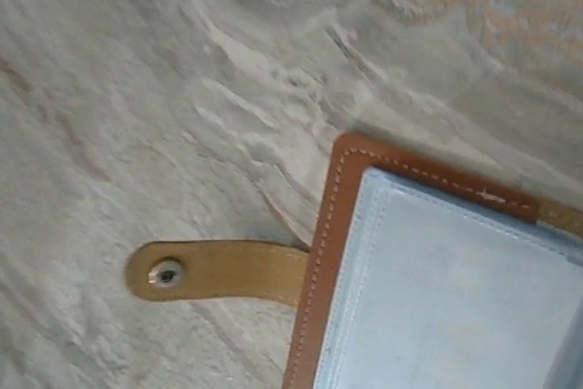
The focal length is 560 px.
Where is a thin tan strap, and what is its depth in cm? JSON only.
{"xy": [168, 270], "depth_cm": 16.5}
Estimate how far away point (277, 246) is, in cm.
17.7
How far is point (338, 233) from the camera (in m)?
0.16
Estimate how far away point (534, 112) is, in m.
0.13
